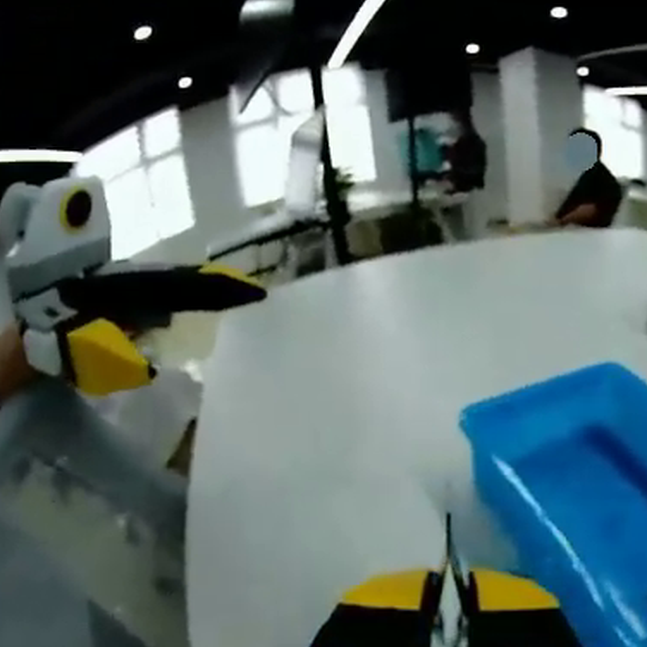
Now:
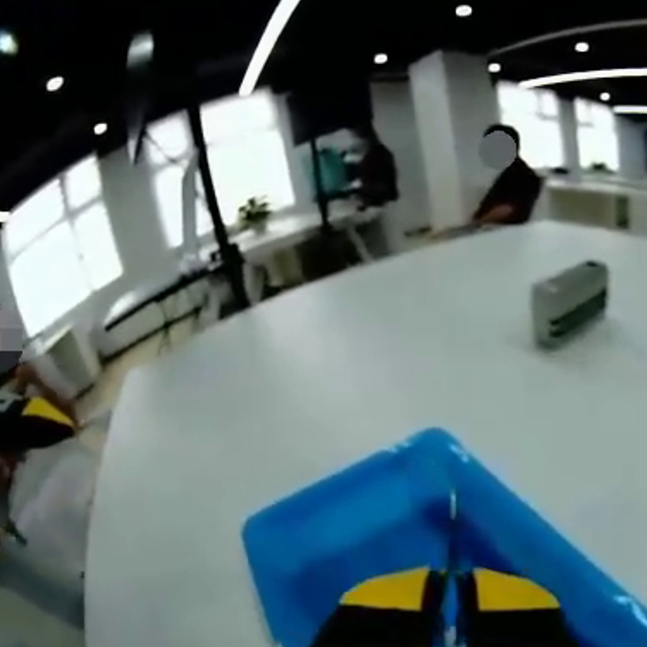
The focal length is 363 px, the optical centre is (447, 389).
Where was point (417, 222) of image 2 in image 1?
[497, 214]
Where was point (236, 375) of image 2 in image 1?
[364, 316]
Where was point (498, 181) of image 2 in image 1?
[578, 184]
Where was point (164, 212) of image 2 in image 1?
[243, 172]
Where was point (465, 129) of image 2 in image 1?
[550, 128]
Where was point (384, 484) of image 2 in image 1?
[567, 403]
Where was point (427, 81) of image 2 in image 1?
[517, 76]
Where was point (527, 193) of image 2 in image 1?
[610, 199]
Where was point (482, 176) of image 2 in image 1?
[564, 177]
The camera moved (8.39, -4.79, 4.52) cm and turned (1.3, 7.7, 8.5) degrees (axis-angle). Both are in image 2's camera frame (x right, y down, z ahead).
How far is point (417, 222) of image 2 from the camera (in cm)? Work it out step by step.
Match in image 1: (497, 214)
Lens distortion: too large to triangulate
Depth ≈ 410.0 cm
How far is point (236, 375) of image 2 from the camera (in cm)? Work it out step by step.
Match in image 1: (364, 316)
Lens distortion: too large to triangulate
Depth ≈ 40.7 cm
